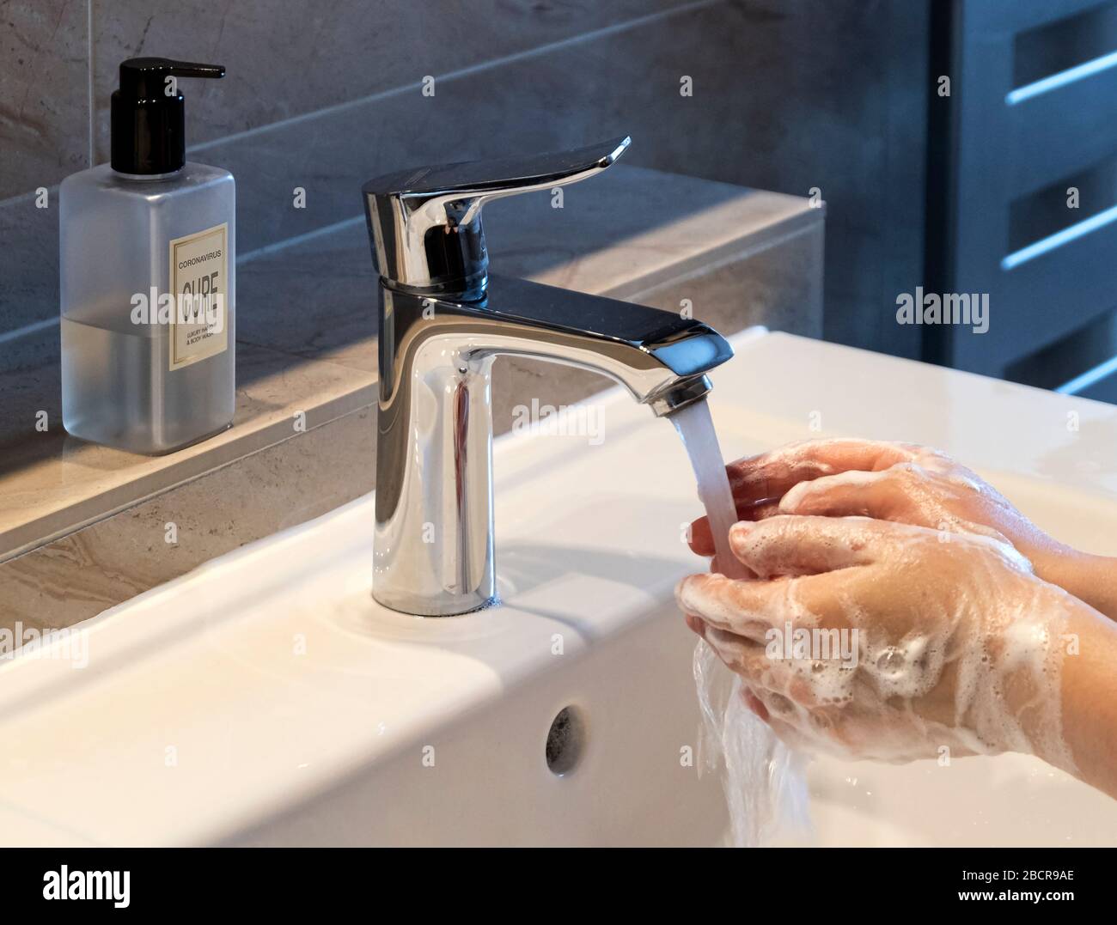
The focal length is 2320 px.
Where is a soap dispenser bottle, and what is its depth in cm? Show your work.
Pixel: (149, 276)
Endpoints: (146, 450), (153, 58)
Size in pixels = √((153 − 146)² + (450 − 58)²) = 392 px
Actual size ≈ 16.2 cm
Depth = focal length × actual size ÷ size in pixels = 2320 × 16.2 ÷ 392 = 95.9 cm
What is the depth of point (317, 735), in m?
0.888
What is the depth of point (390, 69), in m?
1.273
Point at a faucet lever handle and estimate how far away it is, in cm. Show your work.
Pixel: (451, 214)
Endpoints: (375, 256), (625, 136)
Size in pixels = √((625 − 375)² + (256 − 136)²) = 277 px
Actual size ≈ 10.6 cm
Depth = focal length × actual size ÷ size in pixels = 2320 × 10.6 ÷ 277 = 88.8 cm
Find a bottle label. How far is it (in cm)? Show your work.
Pixel: (199, 296)
Endpoints: (194, 362), (207, 228)
Size in pixels = √((207 − 194)² + (362 − 228)²) = 135 px
Actual size ≈ 5.6 cm
Depth = focal length × actual size ÷ size in pixels = 2320 × 5.6 ÷ 135 = 96.2 cm
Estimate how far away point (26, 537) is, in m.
0.911
